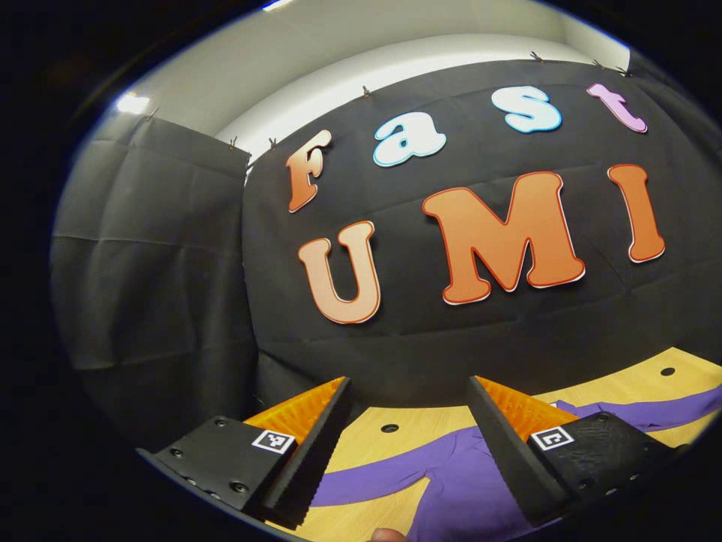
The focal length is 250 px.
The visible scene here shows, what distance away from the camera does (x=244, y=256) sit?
1.05m

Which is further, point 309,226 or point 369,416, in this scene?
point 309,226

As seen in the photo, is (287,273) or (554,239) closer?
(554,239)

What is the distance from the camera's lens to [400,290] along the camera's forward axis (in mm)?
669

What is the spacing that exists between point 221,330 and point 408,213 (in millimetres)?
885

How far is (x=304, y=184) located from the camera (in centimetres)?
91.2

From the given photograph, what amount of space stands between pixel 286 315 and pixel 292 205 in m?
0.50

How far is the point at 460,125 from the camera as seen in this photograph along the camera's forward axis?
1.866 feet

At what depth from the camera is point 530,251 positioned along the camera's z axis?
47.6cm

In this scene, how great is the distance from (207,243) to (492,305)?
3.619 feet

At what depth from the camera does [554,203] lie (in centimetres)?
43.2

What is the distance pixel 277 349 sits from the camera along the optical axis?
941 mm

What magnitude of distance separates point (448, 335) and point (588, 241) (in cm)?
48.2

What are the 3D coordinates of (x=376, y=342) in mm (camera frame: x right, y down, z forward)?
(43, 257, 728)

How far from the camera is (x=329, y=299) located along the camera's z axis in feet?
2.67

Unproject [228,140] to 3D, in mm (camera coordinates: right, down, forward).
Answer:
(-928, -949, 1183)

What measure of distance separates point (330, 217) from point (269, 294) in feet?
1.45

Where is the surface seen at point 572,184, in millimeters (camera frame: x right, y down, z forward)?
(526, -267, 400)

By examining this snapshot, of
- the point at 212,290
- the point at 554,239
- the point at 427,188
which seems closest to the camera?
the point at 554,239

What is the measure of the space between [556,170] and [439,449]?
87.5cm

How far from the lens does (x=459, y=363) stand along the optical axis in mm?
608

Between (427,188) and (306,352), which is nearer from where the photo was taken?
(427,188)

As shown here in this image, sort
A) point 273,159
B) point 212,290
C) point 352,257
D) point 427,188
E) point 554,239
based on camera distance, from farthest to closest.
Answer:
point 273,159 → point 212,290 → point 352,257 → point 427,188 → point 554,239
